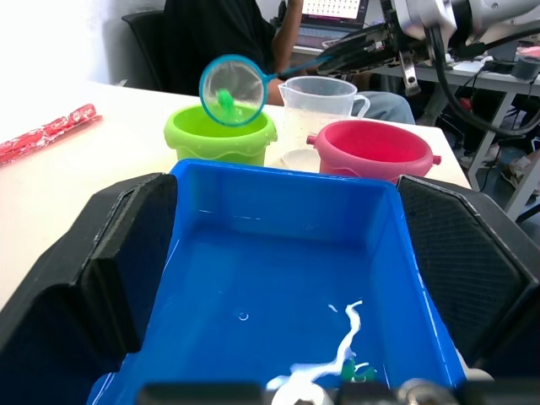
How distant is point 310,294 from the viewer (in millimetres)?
276

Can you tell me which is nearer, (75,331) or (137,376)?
(75,331)

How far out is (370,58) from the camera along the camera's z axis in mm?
333

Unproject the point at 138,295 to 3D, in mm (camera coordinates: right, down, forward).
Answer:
(-26, 20, 68)

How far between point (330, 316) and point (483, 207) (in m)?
0.21

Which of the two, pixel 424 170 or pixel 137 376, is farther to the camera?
pixel 424 170

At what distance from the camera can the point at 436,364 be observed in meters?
0.16

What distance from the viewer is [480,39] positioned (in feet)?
0.96

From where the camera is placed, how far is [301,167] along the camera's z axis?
1.469 feet

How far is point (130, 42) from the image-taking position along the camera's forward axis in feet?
2.93

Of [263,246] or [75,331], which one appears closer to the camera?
[75,331]

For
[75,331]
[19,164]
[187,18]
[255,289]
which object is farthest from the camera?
[187,18]

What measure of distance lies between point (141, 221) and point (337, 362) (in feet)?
0.66

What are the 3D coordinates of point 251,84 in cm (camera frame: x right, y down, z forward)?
(-1.8, -12.0, 34.9)

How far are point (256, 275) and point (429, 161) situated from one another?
7.44 inches

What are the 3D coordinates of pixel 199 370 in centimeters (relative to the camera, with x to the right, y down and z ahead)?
(-4.5, 11.3, 21.6)

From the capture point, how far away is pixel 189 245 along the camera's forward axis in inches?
12.54

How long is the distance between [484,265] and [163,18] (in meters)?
1.03

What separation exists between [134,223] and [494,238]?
68 mm

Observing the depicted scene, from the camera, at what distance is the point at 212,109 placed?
35.6cm

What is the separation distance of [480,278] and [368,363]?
0.615 ft

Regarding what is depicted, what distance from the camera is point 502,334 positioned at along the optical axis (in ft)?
0.20

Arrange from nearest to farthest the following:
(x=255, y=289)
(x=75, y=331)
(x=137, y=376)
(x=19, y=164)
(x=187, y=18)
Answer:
(x=75, y=331) → (x=137, y=376) → (x=255, y=289) → (x=19, y=164) → (x=187, y=18)
